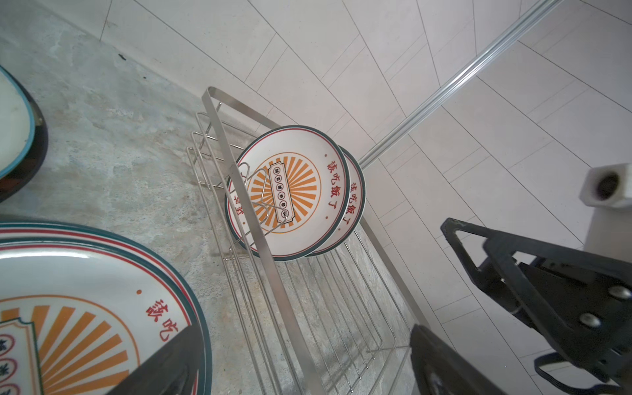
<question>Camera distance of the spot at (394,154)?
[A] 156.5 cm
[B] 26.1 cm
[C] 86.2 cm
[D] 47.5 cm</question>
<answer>[C]</answer>
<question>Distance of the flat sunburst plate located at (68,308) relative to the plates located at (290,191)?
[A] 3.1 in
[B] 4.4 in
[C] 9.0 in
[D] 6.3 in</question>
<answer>[C]</answer>
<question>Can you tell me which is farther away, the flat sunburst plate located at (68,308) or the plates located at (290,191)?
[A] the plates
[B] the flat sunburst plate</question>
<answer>[A]</answer>
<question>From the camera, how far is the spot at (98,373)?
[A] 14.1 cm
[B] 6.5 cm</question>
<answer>[A]</answer>
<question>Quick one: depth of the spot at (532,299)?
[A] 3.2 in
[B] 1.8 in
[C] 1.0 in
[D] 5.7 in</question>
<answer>[D]</answer>
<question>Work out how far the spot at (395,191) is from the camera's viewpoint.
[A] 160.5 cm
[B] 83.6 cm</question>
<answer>[B]</answer>
